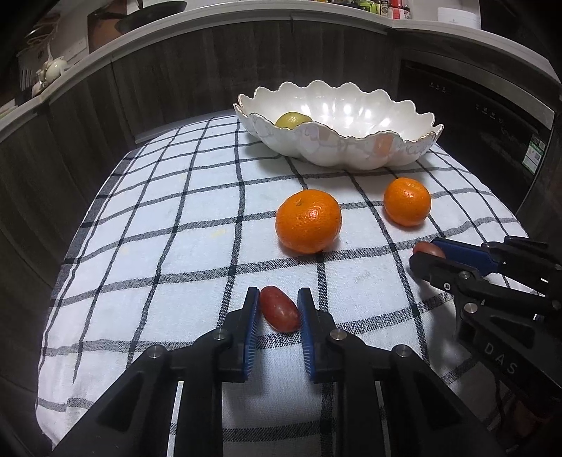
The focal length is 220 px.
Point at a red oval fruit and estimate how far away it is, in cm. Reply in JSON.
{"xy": [280, 311], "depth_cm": 10.9}
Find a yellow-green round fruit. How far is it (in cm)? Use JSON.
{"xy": [289, 119], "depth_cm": 22.3}
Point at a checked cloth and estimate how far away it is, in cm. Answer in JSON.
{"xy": [170, 245], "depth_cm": 16.6}
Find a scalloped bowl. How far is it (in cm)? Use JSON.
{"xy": [355, 129], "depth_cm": 31.4}
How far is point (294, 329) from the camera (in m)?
0.111
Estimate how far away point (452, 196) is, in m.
0.190
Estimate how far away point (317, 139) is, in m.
0.168
